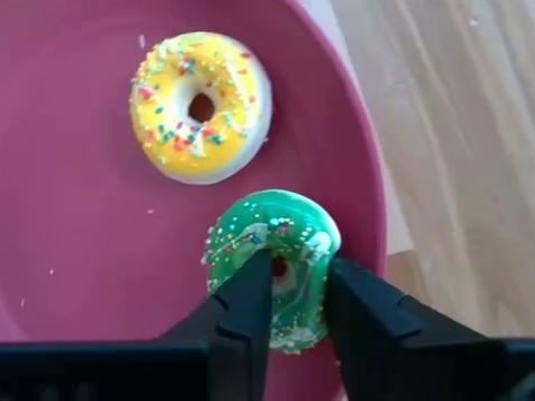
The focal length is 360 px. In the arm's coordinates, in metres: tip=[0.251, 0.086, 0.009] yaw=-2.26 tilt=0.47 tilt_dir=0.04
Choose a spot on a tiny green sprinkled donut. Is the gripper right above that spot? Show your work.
Tiny green sprinkled donut: pixel (275, 252)
Going straight down, the gripper lands at: (297, 263)
Gap right in the picture ≈ -0.003 m
Gap up in the picture ≈ 0.005 m
Picture right, in the arm's axes = (cos(yaw), sin(yaw)) = (cos(-2.26), sin(-2.26)) = (-0.636, -0.772)
Picture up, in the arm's axes = (-sin(yaw), cos(yaw)) = (0.772, -0.636)
Move = gap right × picture right + gap up × picture up = -0.003 × (-0.636, -0.772) + 0.005 × (0.772, -0.636) = (0.006, -0.001) m
Goal = tip + move = (0.251, 0.086) + (0.006, -0.001) = (0.257, 0.085) m
Distance to move = √(0.006² + (-0.001)²) = 0.006 m
Lined up (within 0.02 m)? 0.006 < 0.02, so yes
